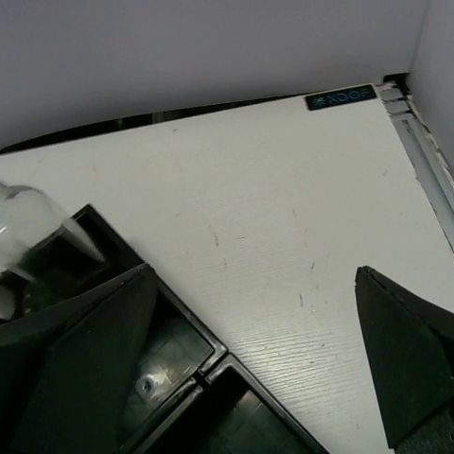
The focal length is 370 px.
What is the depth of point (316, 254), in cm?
45.0
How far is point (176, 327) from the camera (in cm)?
42.0
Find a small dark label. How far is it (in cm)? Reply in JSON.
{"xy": [342, 96], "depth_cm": 57.7}
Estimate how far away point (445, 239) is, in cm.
44.4
